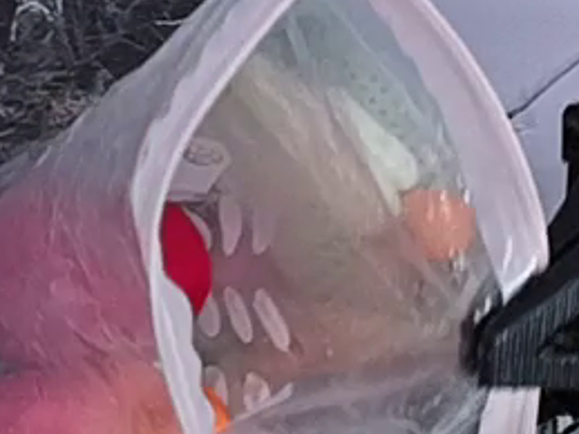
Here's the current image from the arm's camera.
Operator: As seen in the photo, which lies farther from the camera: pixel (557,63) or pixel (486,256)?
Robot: pixel (557,63)
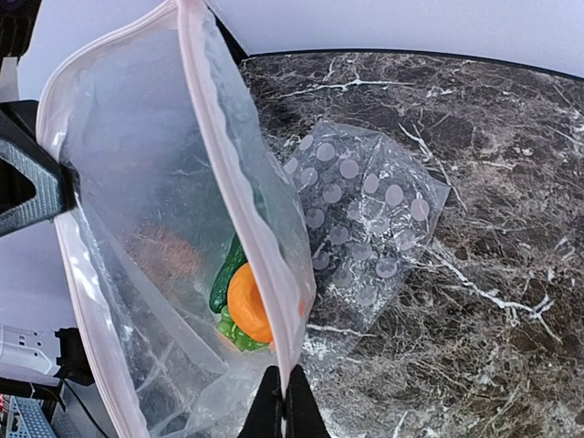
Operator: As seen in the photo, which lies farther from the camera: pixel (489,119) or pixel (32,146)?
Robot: pixel (489,119)
